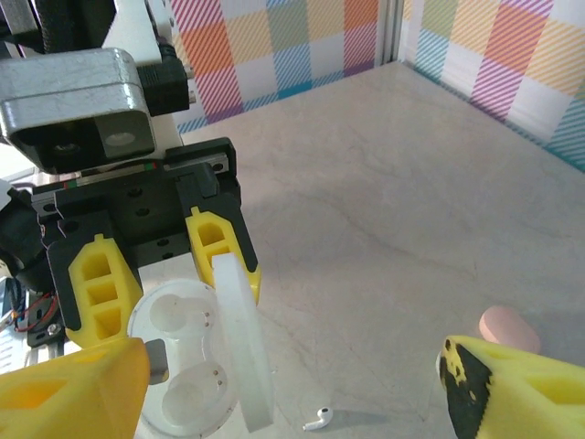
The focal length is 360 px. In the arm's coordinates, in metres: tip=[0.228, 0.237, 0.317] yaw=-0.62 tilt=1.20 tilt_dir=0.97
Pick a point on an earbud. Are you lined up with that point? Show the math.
Earbud: at (325, 413)
Spot straight below the gripper: below the image
Error right in the image ≈ 0.012 m
Error up in the image ≈ 0.062 m
Image right, in the arm's axes = (cos(yaw), sin(yaw)) = (cos(-0.62), sin(-0.62)) = (0.814, -0.581)
Image up, in the arm's axes = (-sin(yaw), cos(yaw)) = (0.581, 0.814)
Move = error right · image right + error up · image up = 0.012 · (0.814, -0.581) + 0.062 · (0.581, 0.814) = (0.046, 0.043) m
New position = tip + move = (0.228, 0.237) + (0.046, 0.043) = (0.274, 0.280) m
Length of the move = √(0.046² + 0.043²) = 0.063 m
Lined up (within 0.02 m)? 0.063 ≥ 0.02, so no
